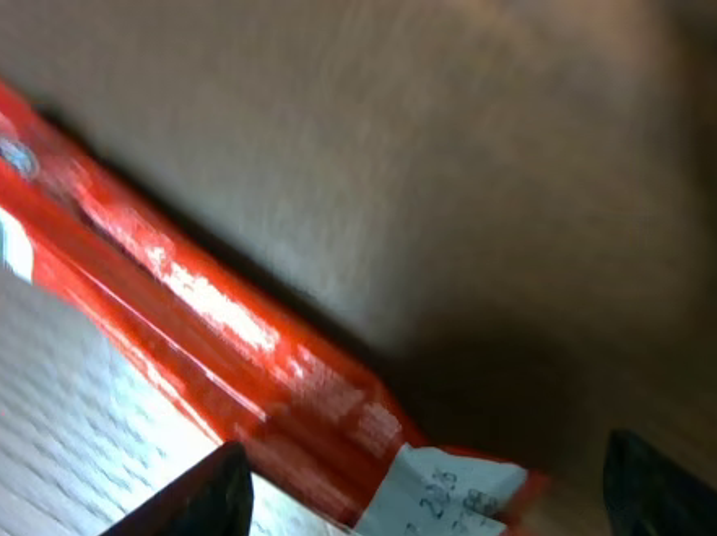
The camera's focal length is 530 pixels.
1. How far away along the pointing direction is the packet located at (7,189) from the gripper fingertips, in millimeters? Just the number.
35
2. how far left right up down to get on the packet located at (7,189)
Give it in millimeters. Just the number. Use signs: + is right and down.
[-85, -45]
